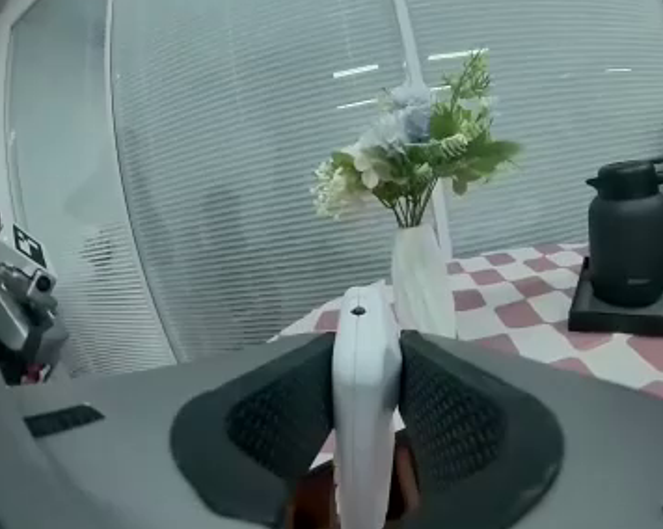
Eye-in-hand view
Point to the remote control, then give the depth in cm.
(364, 433), 11 centimetres
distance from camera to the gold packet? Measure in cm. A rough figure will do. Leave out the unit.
No gold packet in this image.
